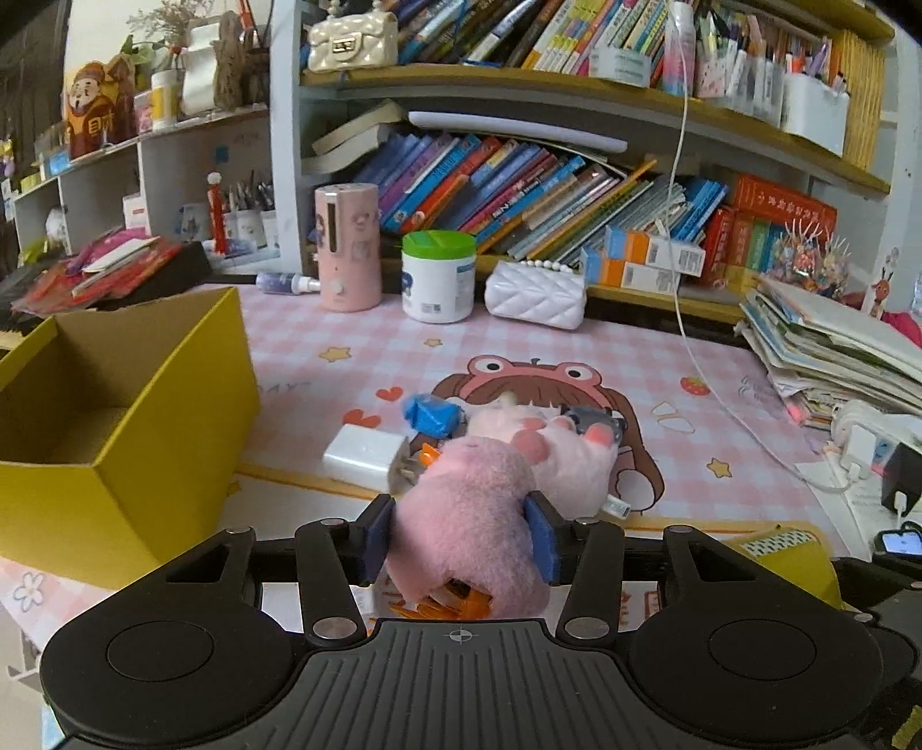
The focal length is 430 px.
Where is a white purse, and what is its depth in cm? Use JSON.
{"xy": [535, 295], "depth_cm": 50.2}
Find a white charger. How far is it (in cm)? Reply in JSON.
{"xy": [363, 453], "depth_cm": 29.4}
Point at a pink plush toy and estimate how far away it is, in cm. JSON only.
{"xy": [467, 507], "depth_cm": 12.6}
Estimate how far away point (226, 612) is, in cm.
5.8
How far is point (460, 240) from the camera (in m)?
0.498
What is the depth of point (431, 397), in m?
0.357
